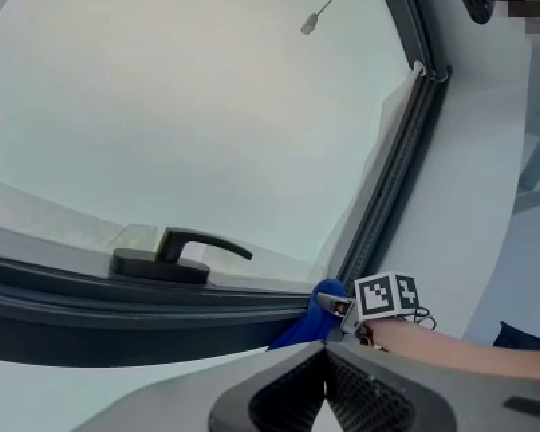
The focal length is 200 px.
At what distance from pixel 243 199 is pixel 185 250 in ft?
0.36

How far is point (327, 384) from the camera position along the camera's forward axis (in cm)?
8.3

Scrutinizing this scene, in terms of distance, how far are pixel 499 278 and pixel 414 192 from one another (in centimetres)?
116.5

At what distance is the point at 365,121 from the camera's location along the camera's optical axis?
0.42 metres

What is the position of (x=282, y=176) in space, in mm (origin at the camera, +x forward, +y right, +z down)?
(340, 19, -66)

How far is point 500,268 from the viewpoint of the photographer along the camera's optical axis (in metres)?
0.73

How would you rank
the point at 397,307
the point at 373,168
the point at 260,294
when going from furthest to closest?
1. the point at 373,168
2. the point at 260,294
3. the point at 397,307

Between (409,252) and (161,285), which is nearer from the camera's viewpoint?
(161,285)

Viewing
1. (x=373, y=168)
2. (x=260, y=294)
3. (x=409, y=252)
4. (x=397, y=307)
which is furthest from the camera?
(x=373, y=168)

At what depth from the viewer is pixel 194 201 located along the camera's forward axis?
0.893 feet

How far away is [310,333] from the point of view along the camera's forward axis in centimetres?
33.5

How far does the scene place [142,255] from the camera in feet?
0.73

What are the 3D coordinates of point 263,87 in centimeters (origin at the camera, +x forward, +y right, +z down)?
(27.5, -1.6, -18.3)

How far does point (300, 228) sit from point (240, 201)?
0.476 feet

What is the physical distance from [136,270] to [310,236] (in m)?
0.32

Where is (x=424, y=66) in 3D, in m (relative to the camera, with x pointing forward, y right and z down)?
(0.409, 0.404, -0.452)

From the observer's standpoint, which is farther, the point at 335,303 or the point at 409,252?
the point at 409,252

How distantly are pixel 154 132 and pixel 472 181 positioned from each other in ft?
2.05

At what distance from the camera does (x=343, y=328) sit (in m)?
0.27

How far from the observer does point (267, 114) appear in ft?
0.96

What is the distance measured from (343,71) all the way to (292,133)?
7.07 inches

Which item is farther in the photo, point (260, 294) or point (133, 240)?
point (260, 294)

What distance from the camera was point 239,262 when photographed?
33.8 centimetres
